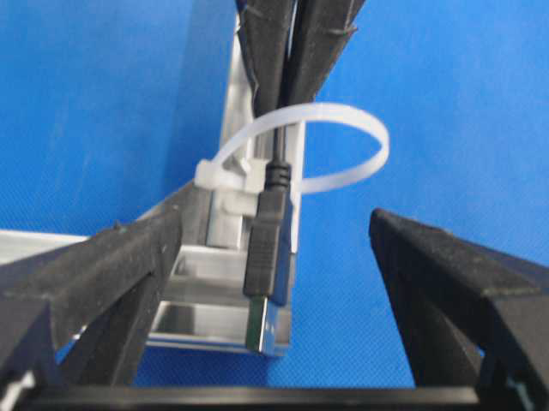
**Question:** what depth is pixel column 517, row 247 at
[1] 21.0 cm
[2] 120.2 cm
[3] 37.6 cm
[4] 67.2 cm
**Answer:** 1

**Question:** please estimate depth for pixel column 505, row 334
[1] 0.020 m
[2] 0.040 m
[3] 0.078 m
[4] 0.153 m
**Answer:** 3

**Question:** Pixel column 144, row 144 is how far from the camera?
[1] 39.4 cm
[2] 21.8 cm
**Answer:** 2

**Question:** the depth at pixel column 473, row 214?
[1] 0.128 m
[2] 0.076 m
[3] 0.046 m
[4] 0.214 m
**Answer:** 4

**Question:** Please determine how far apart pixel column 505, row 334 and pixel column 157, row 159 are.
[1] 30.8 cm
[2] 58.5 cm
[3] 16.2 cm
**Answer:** 3

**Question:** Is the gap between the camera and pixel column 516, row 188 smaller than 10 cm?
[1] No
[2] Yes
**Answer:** 1

